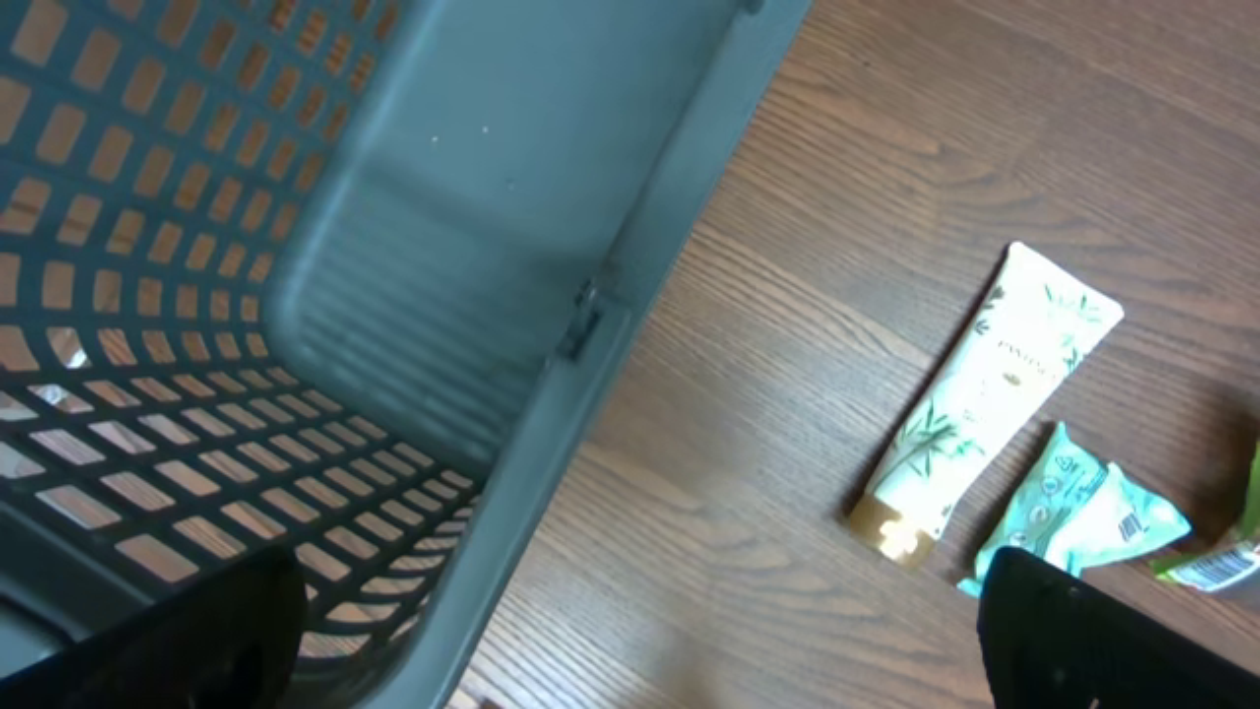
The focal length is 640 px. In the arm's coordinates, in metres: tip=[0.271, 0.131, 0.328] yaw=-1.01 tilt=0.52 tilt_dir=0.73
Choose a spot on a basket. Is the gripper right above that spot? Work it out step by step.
Basket: pixel (351, 197)
Where the gripper would land: (680, 433)
Offset right in the image ≈ -0.224 m
Offset up in the image ≈ 0.158 m
Image right, in the arm's axes = (cos(yaw), sin(yaw)) = (cos(-1.01), sin(-1.01)) = (0.532, -0.847)
Image up, in the arm's axes = (-sin(yaw), cos(yaw)) = (0.847, 0.532)
Move = offset right × image right + offset up × image up = -0.224 × (0.532, -0.847) + 0.158 × (0.847, 0.532) = (0.015, 0.274) m
New position = tip + move = (0.271, 0.131) + (0.015, 0.274) = (0.286, 0.405) m
Distance to move = √(0.015² + 0.274²) = 0.274 m
Lined up (within 0.02 m)? 0.274 ≥ 0.02, so no
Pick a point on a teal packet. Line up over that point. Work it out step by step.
Teal packet: pixel (1083, 518)
Where the gripper would land: (680, 433)
Offset right in the image ≈ 0.230 m
Offset up in the image ≈ -0.042 m
Image right, in the arm's axes = (cos(yaw), sin(yaw)) = (cos(-1.01), sin(-1.01)) = (0.532, -0.847)
Image up, in the arm's axes = (-sin(yaw), cos(yaw)) = (0.847, 0.532)
Move = offset right × image right + offset up × image up = 0.230 × (0.532, -0.847) + (-0.042) × (0.847, 0.532) = (0.087, -0.217) m
New position = tip + move = (0.271, 0.131) + (0.087, -0.217) = (0.358, -0.086) m
Distance to move = √(0.087² + (-0.217)²) = 0.234 m
Already lined up (within 0.02 m)? 0.234 ≥ 0.02, so no
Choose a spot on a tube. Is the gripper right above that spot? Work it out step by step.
Tube: pixel (1044, 318)
Where the gripper would land: (680, 433)
Offset right in the image ≈ 0.222 m
Offset up in the image ≈ 0.075 m
Image right, in the arm's axes = (cos(yaw), sin(yaw)) = (cos(-1.01), sin(-1.01)) = (0.532, -0.847)
Image up, in the arm's axes = (-sin(yaw), cos(yaw)) = (0.847, 0.532)
Move = offset right × image right + offset up × image up = 0.222 × (0.532, -0.847) + 0.075 × (0.847, 0.532) = (0.182, -0.148) m
New position = tip + move = (0.271, 0.131) + (0.182, -0.148) = (0.453, -0.017) m
Distance to move = √(0.182² + (-0.148)²) = 0.235 m
Lined up (within 0.02 m)? 0.235 ≥ 0.02, so no
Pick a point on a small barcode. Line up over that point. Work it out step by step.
Small barcode: pixel (1213, 572)
Where the gripper would land: (680, 433)
Offset right in the image ≈ 0.299 m
Offset up in the image ≈ -0.070 m
Image right, in the arm's axes = (cos(yaw), sin(yaw)) = (cos(-1.01), sin(-1.01)) = (0.532, -0.847)
Image up, in the arm's axes = (-sin(yaw), cos(yaw)) = (0.847, 0.532)
Move = offset right × image right + offset up × image up = 0.299 × (0.532, -0.847) + (-0.070) × (0.847, 0.532) = (0.100, -0.290) m
New position = tip + move = (0.271, 0.131) + (0.100, -0.290) = (0.371, -0.159) m
Distance to move = √(0.100² + (-0.290)²) = 0.307 m
Already lined up (within 0.02 m)? 0.307 ≥ 0.02, so no
